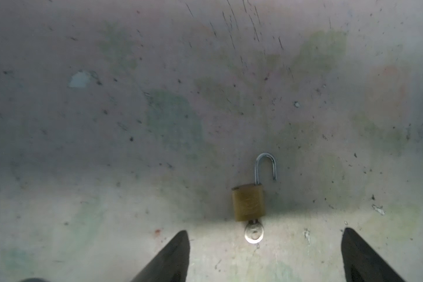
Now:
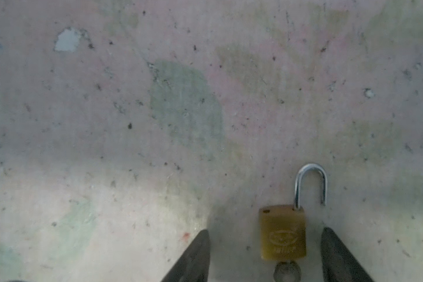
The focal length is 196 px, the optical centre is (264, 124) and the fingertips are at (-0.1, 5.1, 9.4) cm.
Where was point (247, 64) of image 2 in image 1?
[216, 90]
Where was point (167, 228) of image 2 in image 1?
[163, 213]
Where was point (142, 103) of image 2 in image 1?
[140, 121]
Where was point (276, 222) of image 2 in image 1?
[243, 194]
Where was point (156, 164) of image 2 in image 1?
[153, 165]
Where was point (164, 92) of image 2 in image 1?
[158, 112]
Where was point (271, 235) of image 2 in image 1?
[241, 203]
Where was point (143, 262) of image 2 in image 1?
[144, 243]
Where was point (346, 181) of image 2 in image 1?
[288, 163]
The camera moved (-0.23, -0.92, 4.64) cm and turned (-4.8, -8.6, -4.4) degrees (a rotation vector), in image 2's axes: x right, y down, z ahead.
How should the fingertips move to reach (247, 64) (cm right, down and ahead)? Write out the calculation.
Same point in image 1: (216, 90)
Lens distortion: small
Without the rotation = (216, 90) rotated by (4.8, 8.6, 4.4) degrees = (249, 71)
Shift in y = 71 − 64 = 7 px, too small to triangulate
Depth by eye ≈ 9.4 cm
Right of the camera ≈ -0.8 cm
Down from the camera ≈ -2.7 cm
Offset = (right, down, depth) − fingertips = (-0.8, -2.7, 9.4) − (-0.1, 5.1, 9.4) = (-0.7, -7.8, 0.0) cm
Would the fingertips close on that exact spot? no
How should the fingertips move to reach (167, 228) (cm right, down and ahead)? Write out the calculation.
Same point in image 1: (163, 213)
Lens distortion: small
Without the rotation = (163, 213) rotated by (4.8, 8.6, 4.4) degrees = (195, 183)
Shift in y = 183 − 228 = -45 px
Pixels from centre = 183 − 124 = 59 px
Depth = (focal length × move down − pixels from centre × move ahead) ÷ shift = (196 × (-0.92) − 59 × 4.64) ÷ (-45) = (-180.32 − 273.76) ÷ (-45) = -454.08 ÷ (-45) = 10.1 cm
Right of the camera ≈ -4.9 cm
Down from the camera ≈ 5.0 cm
Offset = (right, down, depth) − fingertips = (-4.9, 5.0, 10.1) − (-0.1, 5.1, 9.4) = (-4.8, -0.1, 0.7) cm
Would the fingertips close on that exact spot? maybe
